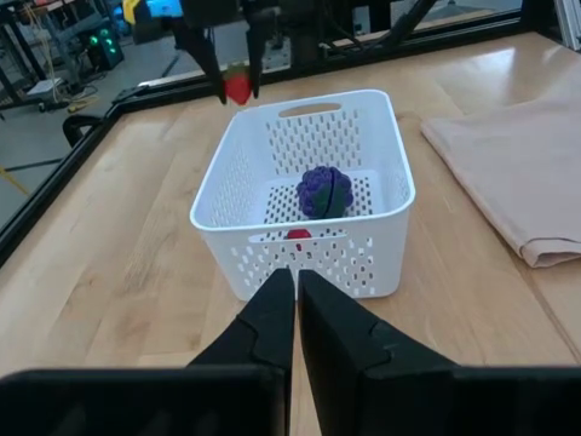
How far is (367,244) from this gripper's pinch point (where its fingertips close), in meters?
0.141

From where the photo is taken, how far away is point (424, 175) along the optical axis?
38.8cm

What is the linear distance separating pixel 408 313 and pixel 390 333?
21.3 centimetres

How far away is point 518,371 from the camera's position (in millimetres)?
38

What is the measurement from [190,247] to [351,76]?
40.6cm

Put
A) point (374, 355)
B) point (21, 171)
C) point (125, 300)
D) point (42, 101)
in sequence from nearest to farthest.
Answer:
point (374, 355)
point (125, 300)
point (21, 171)
point (42, 101)

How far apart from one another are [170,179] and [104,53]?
3.953 m

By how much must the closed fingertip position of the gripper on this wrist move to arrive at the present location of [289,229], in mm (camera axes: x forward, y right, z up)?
(124, -3, 13)

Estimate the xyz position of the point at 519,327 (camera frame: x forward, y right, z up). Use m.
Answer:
(0.247, 0.139, -0.067)

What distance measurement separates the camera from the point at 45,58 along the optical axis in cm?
346.9

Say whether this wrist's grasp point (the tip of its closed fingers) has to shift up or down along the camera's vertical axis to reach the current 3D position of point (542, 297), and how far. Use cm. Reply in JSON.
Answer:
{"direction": "down", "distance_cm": 3.1}

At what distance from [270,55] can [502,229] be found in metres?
0.559

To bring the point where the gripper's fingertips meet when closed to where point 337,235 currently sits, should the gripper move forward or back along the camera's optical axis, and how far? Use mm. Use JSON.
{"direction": "forward", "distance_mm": 128}

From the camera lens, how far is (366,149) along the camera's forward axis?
397 mm

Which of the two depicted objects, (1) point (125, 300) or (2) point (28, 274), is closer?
(1) point (125, 300)

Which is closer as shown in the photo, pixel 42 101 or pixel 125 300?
pixel 125 300

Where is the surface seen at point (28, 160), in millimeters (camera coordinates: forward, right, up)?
(2669, -1889, 415)

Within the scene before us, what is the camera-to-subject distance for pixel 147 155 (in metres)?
0.540

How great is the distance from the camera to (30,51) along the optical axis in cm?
337.8

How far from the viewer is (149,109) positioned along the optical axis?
0.685 m

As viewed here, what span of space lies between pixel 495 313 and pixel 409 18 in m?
0.530

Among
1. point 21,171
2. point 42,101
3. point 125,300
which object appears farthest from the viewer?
point 42,101

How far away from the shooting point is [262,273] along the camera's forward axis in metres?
0.269

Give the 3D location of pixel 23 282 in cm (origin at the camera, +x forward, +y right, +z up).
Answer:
(36.8, -26.6, -6.5)

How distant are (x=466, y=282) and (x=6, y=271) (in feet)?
1.426

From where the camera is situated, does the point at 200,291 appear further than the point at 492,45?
No

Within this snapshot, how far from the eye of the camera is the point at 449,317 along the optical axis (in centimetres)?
26.1
